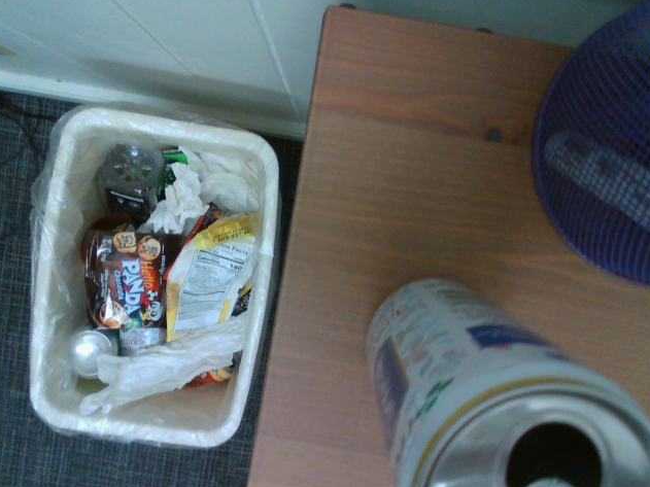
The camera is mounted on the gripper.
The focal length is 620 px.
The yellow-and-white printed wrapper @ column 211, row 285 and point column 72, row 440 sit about 55.4 centimetres from each other.
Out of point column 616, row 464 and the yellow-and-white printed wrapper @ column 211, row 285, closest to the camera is point column 616, row 464.
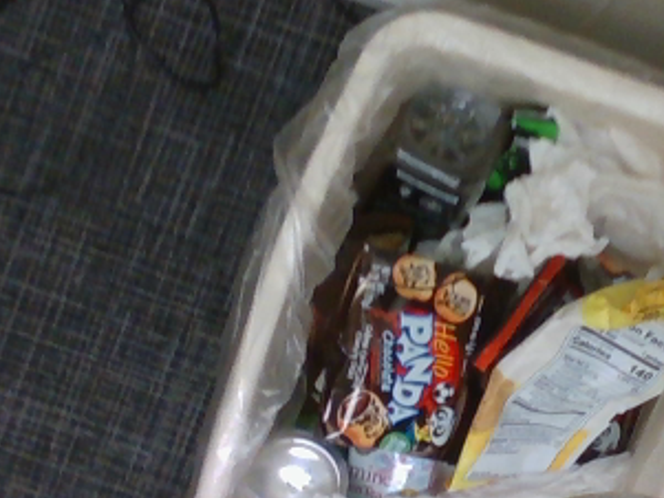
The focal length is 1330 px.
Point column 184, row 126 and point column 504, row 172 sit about 39.9 centimetres from each other.
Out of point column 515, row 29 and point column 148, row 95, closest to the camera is point column 515, row 29.
